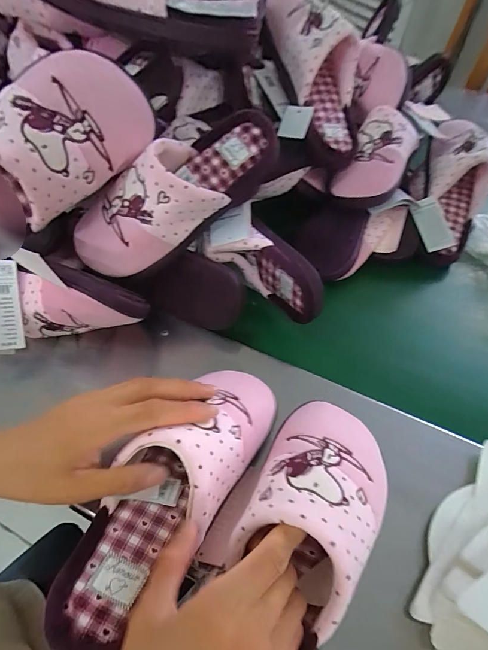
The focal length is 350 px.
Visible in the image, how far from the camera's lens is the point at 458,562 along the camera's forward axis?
0.247 m

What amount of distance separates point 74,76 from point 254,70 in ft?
1.006

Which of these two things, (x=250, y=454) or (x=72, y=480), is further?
(x=250, y=454)

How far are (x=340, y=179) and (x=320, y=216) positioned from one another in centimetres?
5.6

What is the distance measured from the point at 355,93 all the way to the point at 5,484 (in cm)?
69.4

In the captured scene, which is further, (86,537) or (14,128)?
(14,128)

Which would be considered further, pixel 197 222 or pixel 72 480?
pixel 197 222

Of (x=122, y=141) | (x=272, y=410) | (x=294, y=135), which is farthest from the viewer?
(x=294, y=135)

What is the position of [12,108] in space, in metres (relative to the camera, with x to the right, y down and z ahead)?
(-0.193, -0.173, 0.318)

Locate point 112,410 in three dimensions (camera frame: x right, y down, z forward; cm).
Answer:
(-9.4, 6.3, 23.8)

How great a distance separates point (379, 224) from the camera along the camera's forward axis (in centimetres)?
57.4

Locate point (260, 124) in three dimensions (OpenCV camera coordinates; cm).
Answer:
(1.8, -21.7, 43.2)

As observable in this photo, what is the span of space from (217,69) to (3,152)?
346 millimetres

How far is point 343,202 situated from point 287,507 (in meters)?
0.473

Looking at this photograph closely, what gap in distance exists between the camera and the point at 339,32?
1.694 ft

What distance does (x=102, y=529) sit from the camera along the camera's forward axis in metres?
0.243

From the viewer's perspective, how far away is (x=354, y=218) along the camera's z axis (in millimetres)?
548

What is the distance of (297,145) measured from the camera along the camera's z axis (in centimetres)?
55.1

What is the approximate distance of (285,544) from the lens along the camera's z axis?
192 millimetres

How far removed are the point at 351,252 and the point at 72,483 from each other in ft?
1.512

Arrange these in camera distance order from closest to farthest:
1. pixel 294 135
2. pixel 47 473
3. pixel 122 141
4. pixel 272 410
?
pixel 47 473 < pixel 272 410 < pixel 122 141 < pixel 294 135

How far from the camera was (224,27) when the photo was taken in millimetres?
427

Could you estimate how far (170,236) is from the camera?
1.299 ft
